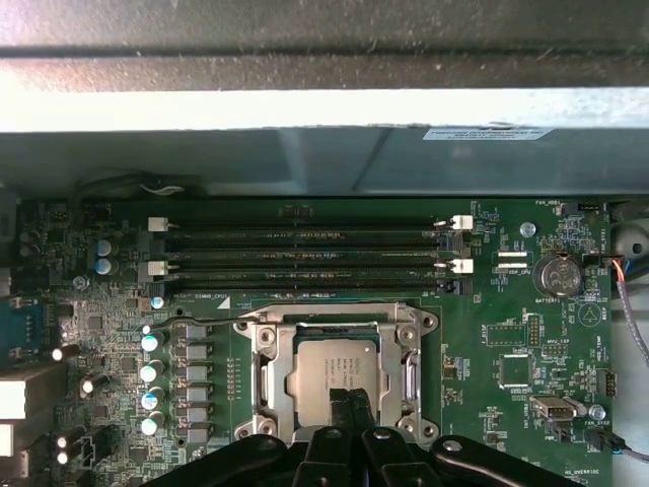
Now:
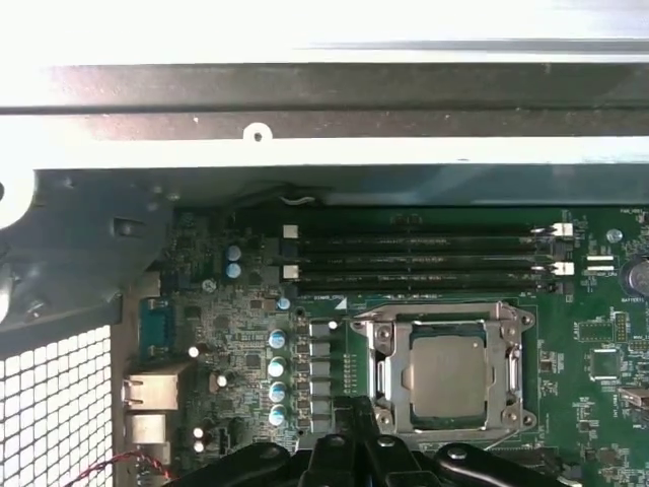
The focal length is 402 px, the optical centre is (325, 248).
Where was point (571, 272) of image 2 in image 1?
[470, 270]
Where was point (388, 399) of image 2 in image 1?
[271, 407]
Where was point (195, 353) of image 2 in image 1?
[58, 356]
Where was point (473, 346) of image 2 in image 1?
[364, 351]
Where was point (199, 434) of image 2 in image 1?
[63, 444]
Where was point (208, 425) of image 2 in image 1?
[78, 433]
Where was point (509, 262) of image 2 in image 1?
[410, 258]
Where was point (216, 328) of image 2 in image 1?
[90, 328]
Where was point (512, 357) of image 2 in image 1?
[409, 363]
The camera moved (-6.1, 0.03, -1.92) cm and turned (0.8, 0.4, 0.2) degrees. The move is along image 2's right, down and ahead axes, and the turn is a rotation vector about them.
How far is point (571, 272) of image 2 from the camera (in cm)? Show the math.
Match in image 1: (470, 270)
Lens distortion: small
Without the rotation = (470, 270) rotated by (-0.8, -0.4, -0.2) degrees = (467, 275)
Parallax in x = 467 − 571 = -104 px
Pixels from centre = 467 − 325 = 142 px
Depth = (focal length × move right − pixels from centre × move ahead) ÷ parallax = (402 × (-6.1) − 142 × (-1.92)) ÷ (-104) = (-2452.2 − (-272.64)) ÷ (-104) = -2179.56 ÷ (-104) = 21.0 cm
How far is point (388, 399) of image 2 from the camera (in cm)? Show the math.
Match in image 1: (271, 407)
Lens distortion: small
Without the rotation = (271, 407) rotated by (-0.8, -0.4, -0.2) degrees = (268, 414)
Parallax in x = 268 − 388 = -120 px
Pixels from centre = 268 − 325 = -57 px
Depth = (focal length × move right − pixels from centre × move ahead) ÷ parallax = (402 × (-6.1) − (-57) × (-1.92)) ÷ (-120) = (-2452.2 − 109.44) ÷ (-120) = -2561.64 ÷ (-120) = 21.3 cm
